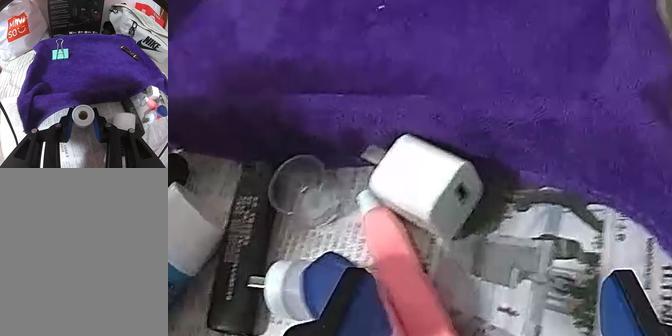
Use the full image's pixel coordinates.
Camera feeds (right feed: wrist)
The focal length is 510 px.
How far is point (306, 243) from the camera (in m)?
0.201
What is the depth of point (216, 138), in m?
0.222
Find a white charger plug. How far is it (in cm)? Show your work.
Pixel: (427, 188)
Edges: (384, 156), (472, 212)
Span in pixels = √((472 − 384)² + (212 − 156)²) = 104 px
Actual span ≈ 3.8 cm
Depth = focal length × actual span ÷ span in pixels = 510 × 3.8 ÷ 104 = 18.6 cm
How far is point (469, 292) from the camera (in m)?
0.176
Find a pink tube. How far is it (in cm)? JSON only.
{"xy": [408, 292], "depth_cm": 16.9}
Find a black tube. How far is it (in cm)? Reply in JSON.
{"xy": [247, 250], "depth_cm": 19.2}
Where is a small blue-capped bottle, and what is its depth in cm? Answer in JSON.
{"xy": [305, 280], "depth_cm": 16.4}
